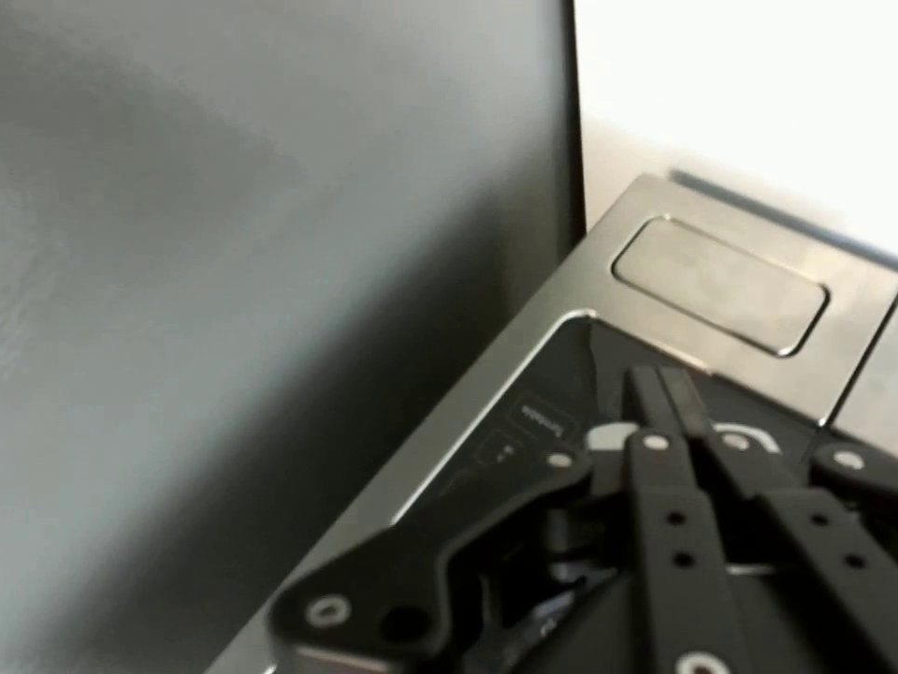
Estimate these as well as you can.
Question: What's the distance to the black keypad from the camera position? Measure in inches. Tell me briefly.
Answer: It's 7.9 in away.

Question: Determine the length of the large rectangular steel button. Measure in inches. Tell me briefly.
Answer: 2.5 in, roughly.

